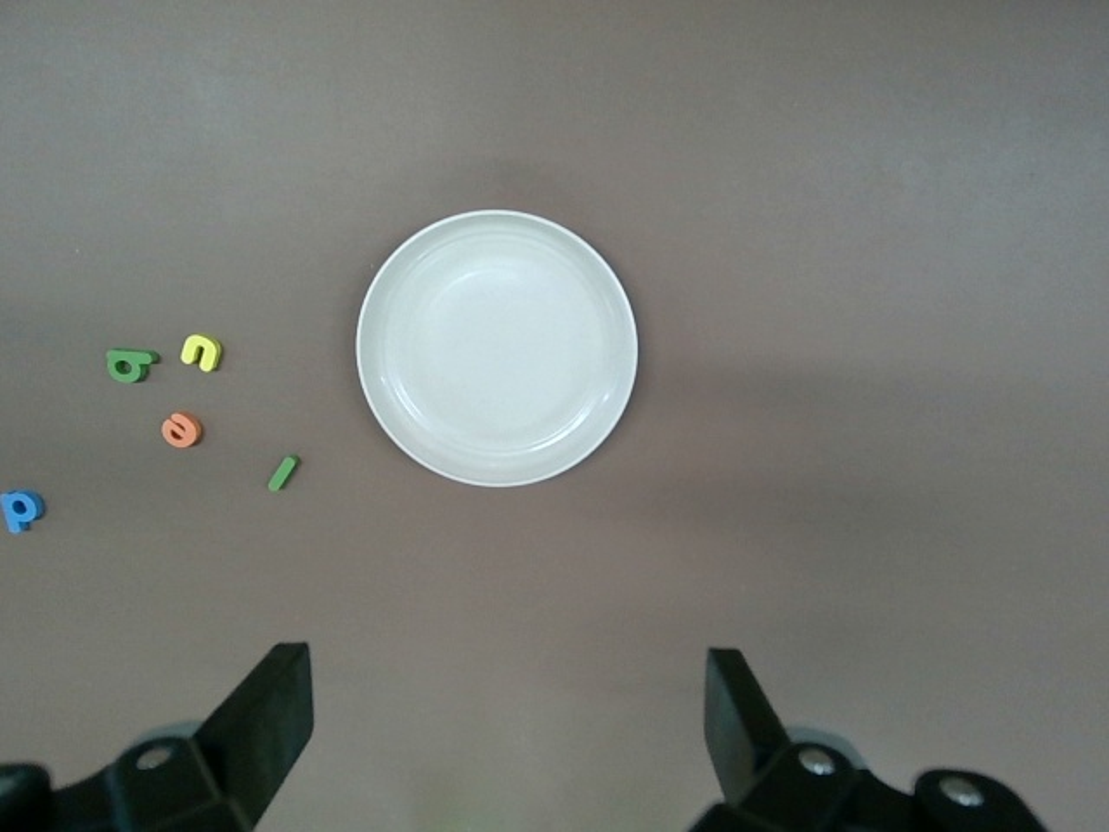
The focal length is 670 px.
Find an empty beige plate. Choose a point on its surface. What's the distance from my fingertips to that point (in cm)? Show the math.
Where the fingertips would meet: pixel (514, 663), depth ~ 16.4 cm
Empty beige plate: pixel (498, 347), depth ~ 49.5 cm
Forward = object depth - fingertip depth = 49.5 - 16.4 = 33.1 cm
Right of the fingertips ~ -3.4 cm
Down from the fingertips ~ -11.2 cm
Straight-line distance = sqrt(forward**2 + right**2 + down**2) = sqrt(33.1**2 + (-3.4)**2 + (-11.2)**2) = 35.1 cm
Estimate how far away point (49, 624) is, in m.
0.553
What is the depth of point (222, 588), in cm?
54.8
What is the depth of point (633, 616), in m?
0.562
